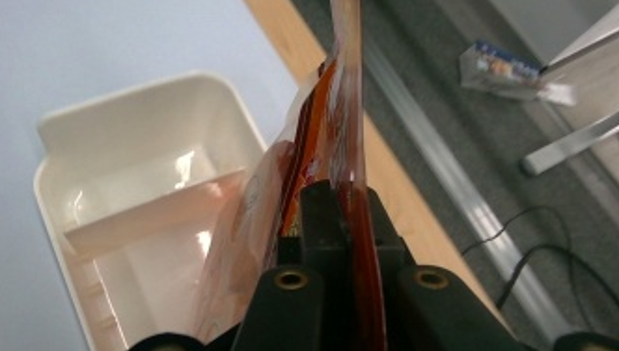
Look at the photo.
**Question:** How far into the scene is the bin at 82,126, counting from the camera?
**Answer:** Close to 257 mm.

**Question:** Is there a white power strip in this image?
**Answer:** Nope.

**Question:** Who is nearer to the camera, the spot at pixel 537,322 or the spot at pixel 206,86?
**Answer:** Pretty sure it's the spot at pixel 206,86.

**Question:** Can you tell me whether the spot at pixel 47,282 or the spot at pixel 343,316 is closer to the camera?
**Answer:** The spot at pixel 343,316, I think.

